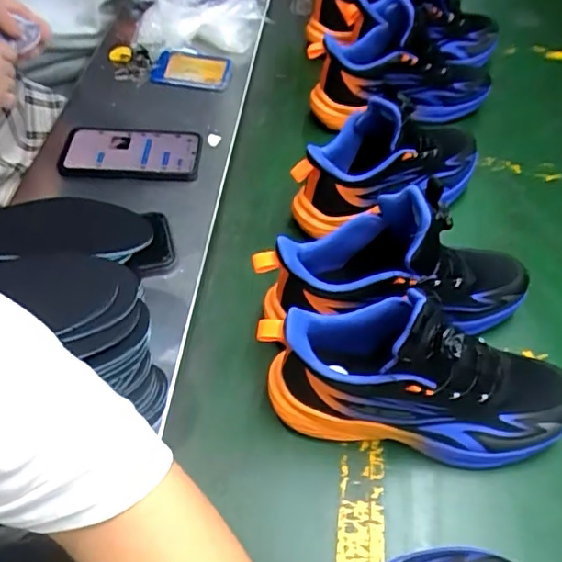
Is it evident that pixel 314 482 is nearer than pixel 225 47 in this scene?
Yes

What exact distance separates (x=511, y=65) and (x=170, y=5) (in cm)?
57.0

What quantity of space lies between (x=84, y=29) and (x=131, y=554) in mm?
1101

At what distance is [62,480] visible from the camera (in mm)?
238

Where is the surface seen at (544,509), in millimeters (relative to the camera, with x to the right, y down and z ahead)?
(225, 195, 478)

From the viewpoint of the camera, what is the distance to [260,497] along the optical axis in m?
0.483

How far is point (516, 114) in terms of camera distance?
0.848 meters

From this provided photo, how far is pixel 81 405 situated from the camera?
250 millimetres

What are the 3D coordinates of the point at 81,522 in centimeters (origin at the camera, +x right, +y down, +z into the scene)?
(-8.9, 10.7, 24.9)

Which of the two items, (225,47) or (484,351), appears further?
(225,47)

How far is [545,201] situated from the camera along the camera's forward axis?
0.730 metres

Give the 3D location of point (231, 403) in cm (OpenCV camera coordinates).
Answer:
(-4.6, 11.4, 52.1)

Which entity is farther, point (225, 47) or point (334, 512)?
point (225, 47)

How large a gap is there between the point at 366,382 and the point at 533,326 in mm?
256

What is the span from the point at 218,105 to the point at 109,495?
65.2cm

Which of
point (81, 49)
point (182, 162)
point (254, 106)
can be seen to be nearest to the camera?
point (182, 162)

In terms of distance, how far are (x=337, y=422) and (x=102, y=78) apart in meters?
0.667

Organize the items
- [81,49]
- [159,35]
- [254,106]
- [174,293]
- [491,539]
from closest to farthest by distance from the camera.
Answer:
[491,539], [174,293], [254,106], [159,35], [81,49]

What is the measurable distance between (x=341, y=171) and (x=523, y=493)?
13.88 inches

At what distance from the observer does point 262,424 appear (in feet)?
1.680

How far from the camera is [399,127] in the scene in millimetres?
581

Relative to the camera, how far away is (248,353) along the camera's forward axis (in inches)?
21.34

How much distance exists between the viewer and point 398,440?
0.495m
